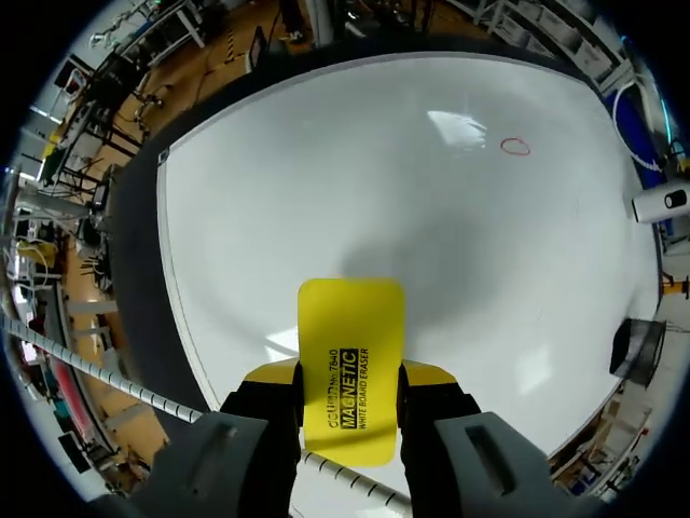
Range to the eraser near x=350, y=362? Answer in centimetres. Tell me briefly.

Roughly 8.9 cm.

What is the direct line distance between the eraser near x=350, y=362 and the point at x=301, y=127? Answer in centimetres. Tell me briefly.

approx 19.3 cm

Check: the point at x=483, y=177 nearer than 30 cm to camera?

Yes

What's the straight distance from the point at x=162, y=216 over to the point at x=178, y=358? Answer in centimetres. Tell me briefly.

About 15.5 cm.

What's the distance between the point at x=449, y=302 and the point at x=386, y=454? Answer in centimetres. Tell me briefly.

Roughly 11.8 cm in a straight line.

